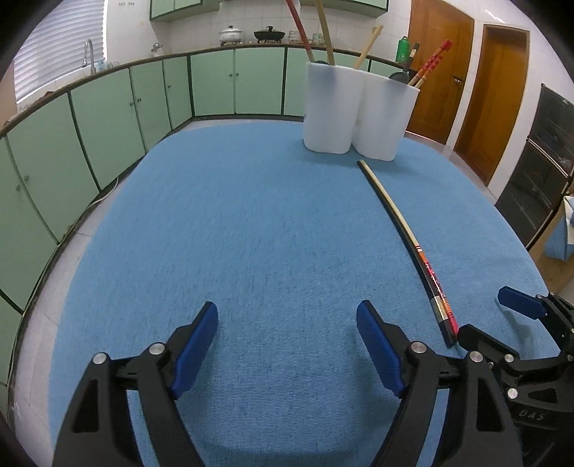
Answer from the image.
<question>Is point (209, 284) less than 0.2 metres from the camera? (yes/no)</question>
<answer>yes</answer>
<question>Is point (124, 221) less than 0.3 metres from the camera? (yes/no)</question>
<answer>yes</answer>
<question>Is point (320, 340) less than 0.05 metres from the camera? (yes/no)</question>
<answer>no</answer>
<question>Is point (367, 112) less than 0.49 metres from the camera? (yes/no)</question>
<answer>yes</answer>
<question>Is point (111, 212) less than 0.09 metres from the camera? (yes/no)</question>
<answer>no</answer>
